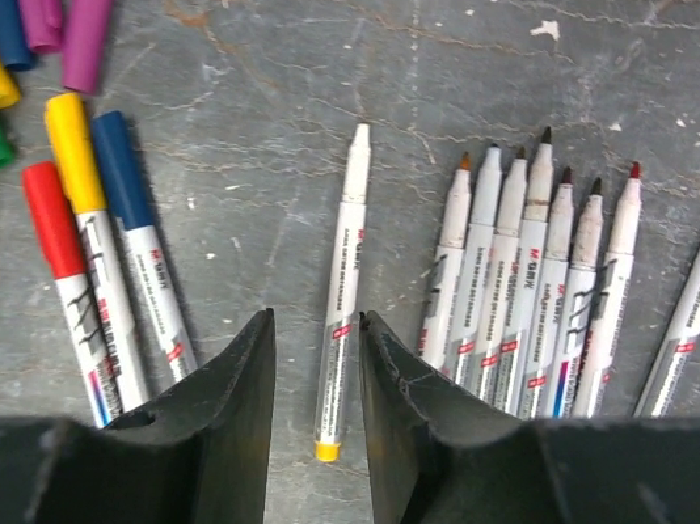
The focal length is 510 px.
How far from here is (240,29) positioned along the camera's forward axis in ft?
0.612

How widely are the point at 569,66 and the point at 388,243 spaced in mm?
97

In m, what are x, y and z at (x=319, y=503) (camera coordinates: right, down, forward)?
(-0.013, 0.099, 0.206)

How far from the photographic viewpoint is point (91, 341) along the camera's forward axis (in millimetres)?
181

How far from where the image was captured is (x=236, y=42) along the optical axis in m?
0.187

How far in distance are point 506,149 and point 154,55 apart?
13.7 cm

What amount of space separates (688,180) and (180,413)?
0.707 ft

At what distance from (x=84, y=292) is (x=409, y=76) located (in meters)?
0.145

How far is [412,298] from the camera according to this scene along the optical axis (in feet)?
0.662

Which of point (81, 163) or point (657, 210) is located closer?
point (81, 163)

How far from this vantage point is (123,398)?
0.185m

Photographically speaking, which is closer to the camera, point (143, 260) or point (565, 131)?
point (143, 260)

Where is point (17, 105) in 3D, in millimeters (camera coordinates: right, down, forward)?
(-122, -57, 180)

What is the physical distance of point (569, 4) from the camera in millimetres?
198

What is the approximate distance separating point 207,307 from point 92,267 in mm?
44

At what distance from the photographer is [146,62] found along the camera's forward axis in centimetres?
18.4

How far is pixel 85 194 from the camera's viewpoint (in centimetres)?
17.7

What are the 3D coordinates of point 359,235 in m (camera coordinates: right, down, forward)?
(0.003, -0.010, 0.190)

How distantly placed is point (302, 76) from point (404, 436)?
15.5cm

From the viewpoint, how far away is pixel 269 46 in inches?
7.41
